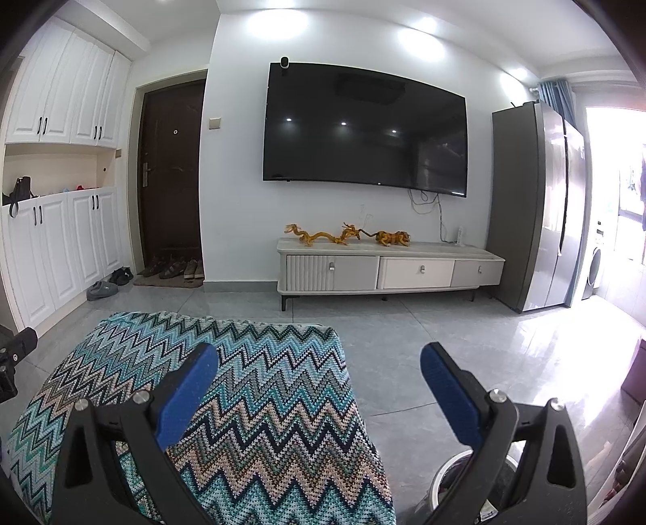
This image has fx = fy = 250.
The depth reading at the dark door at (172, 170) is 6.5ft.
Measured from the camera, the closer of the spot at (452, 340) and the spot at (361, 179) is the spot at (452, 340).
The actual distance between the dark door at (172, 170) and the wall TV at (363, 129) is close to 6.0ft.
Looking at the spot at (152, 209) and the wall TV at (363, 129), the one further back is the spot at (152, 209).
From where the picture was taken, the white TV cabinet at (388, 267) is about 5.1ft away.
